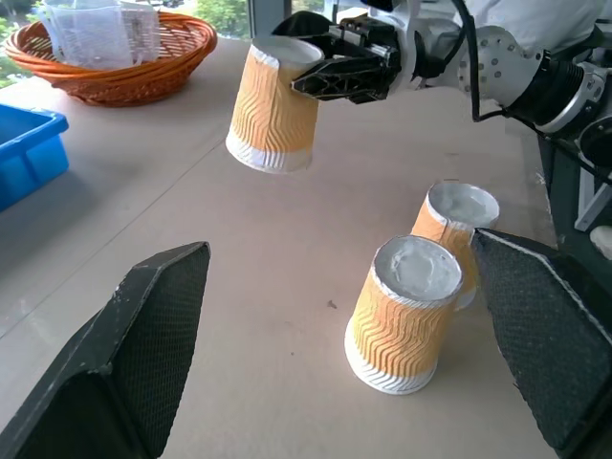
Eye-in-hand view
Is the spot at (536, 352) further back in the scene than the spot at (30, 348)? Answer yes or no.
no

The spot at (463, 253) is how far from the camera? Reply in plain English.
It's about 263 mm away.

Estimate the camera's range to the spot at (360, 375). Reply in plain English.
Estimated at 251 mm.

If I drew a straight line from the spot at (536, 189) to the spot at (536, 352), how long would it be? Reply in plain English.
398 mm or so.

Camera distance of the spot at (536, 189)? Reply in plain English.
I'd estimate 406 mm.

